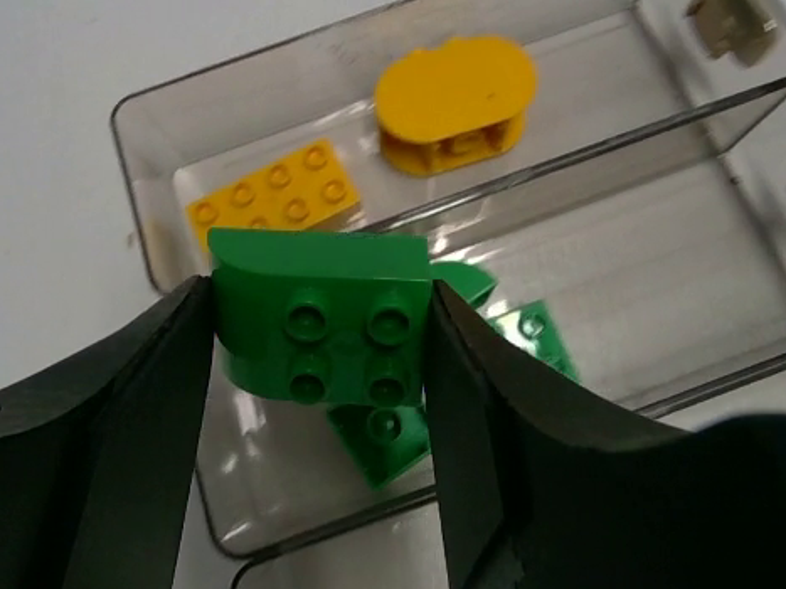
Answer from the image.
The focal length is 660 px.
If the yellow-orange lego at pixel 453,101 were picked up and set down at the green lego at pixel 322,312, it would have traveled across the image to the left.
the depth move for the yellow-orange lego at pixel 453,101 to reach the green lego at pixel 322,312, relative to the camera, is closer
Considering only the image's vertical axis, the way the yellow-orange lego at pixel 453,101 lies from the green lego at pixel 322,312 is up.
